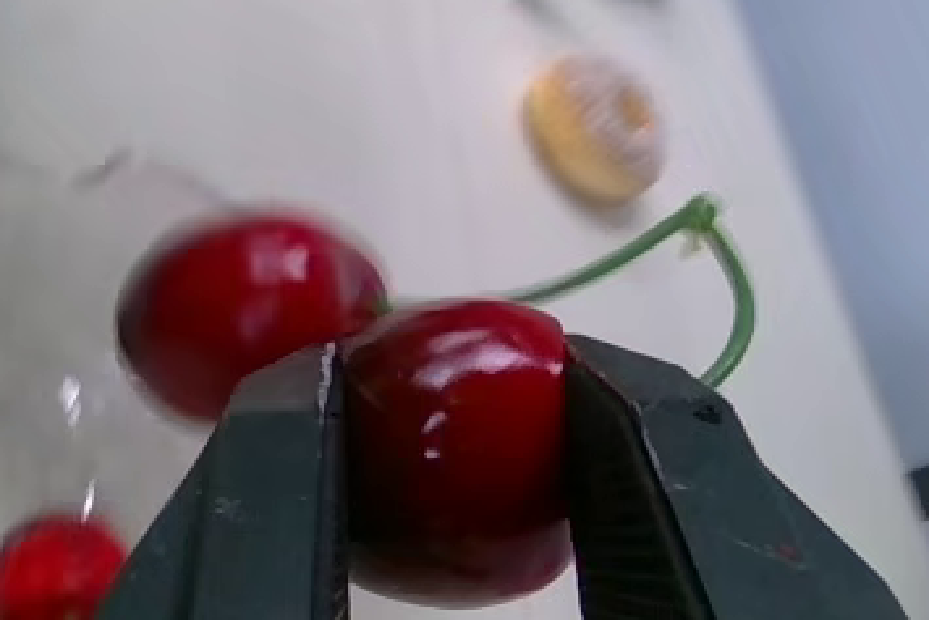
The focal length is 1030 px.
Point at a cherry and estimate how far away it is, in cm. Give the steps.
Location: (247, 289)
Endpoints: (132, 367), (341, 236)
Size in the image = √((341 − 132)² + (367 − 236)²) = 247 px
Actual size ≈ 2.7 cm
Distance = focal length × actual size ÷ size in the image = 1030 × 2.7 ÷ 247 = 11.3 cm
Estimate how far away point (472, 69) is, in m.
0.48
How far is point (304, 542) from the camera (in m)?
0.07
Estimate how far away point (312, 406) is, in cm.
8.2
